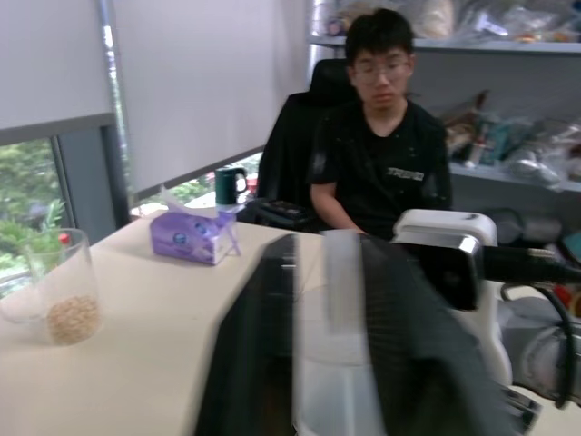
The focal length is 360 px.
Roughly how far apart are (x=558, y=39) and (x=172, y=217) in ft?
4.626

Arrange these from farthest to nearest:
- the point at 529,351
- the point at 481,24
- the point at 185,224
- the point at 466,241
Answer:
the point at 481,24
the point at 185,224
the point at 529,351
the point at 466,241

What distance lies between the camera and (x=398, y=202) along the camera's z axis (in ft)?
3.383

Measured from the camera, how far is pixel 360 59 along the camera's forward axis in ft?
2.950

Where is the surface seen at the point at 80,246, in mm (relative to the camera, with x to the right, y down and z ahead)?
(-233, 30, 390)

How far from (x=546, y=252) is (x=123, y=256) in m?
0.573

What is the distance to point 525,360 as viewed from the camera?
0.243m

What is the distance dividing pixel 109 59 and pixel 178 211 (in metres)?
0.485

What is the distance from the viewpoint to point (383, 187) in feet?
3.369

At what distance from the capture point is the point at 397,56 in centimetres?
87.9

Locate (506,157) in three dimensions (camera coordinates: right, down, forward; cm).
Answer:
(84.9, -24.7, 141.1)

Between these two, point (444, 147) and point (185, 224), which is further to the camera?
point (444, 147)

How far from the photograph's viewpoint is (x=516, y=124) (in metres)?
1.376

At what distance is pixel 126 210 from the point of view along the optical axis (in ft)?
2.967

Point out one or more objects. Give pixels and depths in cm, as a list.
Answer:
- person (390, 154): 100.9 cm
- white plunger (344, 290): 9.0 cm

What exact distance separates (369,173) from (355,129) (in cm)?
13.4

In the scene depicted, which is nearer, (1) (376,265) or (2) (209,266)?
(1) (376,265)

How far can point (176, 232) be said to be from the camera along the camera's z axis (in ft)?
1.850
